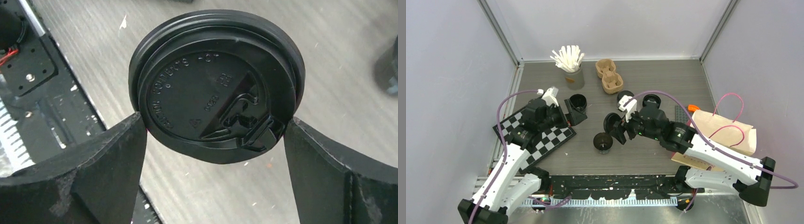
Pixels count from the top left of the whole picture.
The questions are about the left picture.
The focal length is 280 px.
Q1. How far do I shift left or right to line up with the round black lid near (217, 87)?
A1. Something like 1 mm right.

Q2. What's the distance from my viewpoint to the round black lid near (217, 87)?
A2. I'd say 130 mm.

